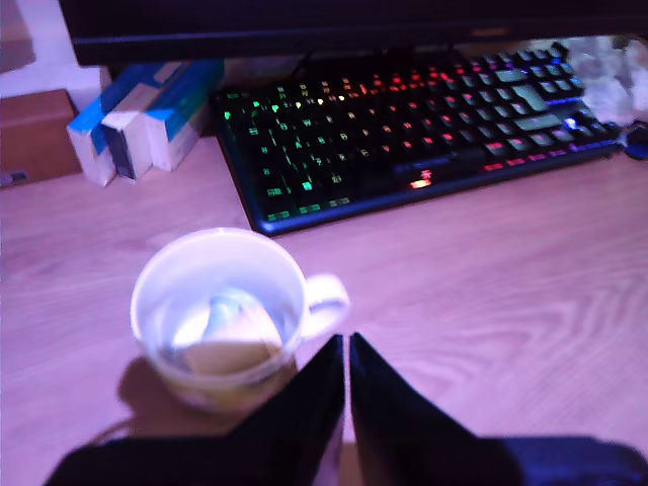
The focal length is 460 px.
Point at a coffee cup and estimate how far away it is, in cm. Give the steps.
Position in the image: (163, 278)
Edges: (161, 374), (287, 251)
Size in the image = sqrt((287 - 161)**2 + (374 - 251)**2) = 176 px
Physical size ~ 8.2 cm
Distance = focal length * physical size / size in the image = 460 * 8.2 / 176 = 21.4 cm
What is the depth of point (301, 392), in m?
0.09
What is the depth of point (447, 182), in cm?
36.7
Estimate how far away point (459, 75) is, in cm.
41.4
